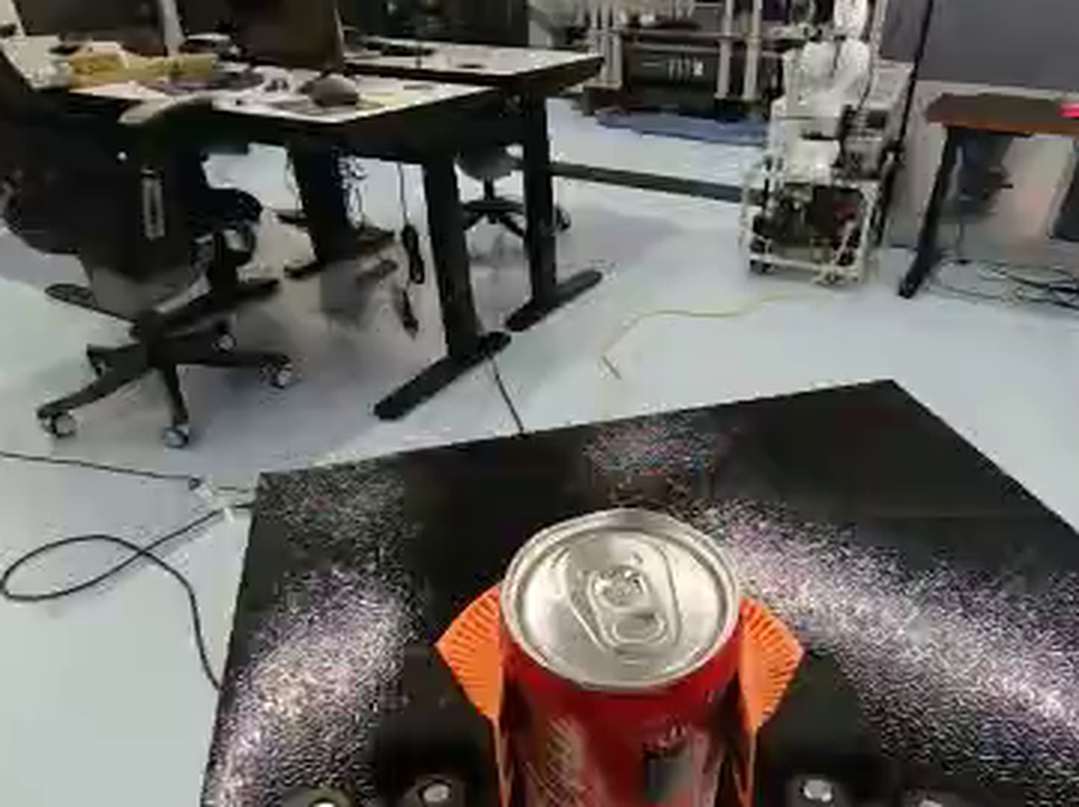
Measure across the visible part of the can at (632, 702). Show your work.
Physical size ≈ 4.2 cm
Opposite edges: (527, 702), (718, 702)
Size in pixels = 718 − 527 = 191 px
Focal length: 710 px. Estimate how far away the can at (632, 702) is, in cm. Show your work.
Distance from the camera = focal length × physical size / size in pixels = 710 × 4.2 / 191 = 15.6 cm
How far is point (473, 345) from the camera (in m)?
2.236
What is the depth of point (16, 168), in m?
1.523
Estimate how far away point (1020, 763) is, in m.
0.305
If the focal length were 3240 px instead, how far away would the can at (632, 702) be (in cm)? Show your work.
Distance from the camera = focal length × physical size / size in pixels = 3240 × 4.2 / 191 = 71.2 cm
